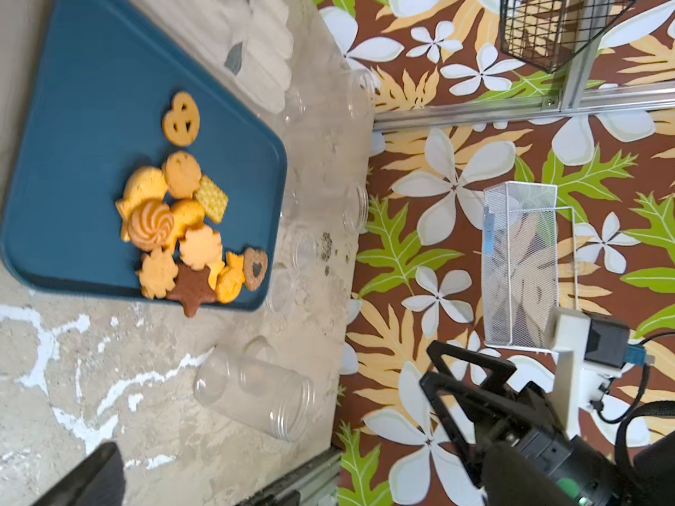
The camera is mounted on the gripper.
so is the blue tray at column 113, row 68 left of the tool tip or what
A) No
B) Yes
B
For the brown star cookie at column 193, row 291, what's the left/right correction for the gripper?
A) right: 110 millimeters
B) left: 110 millimeters
B
How far must the end effector move forward until its tips are level with the brown star cookie at column 193, row 291?
A) 416 millimeters
B) 248 millimeters
B
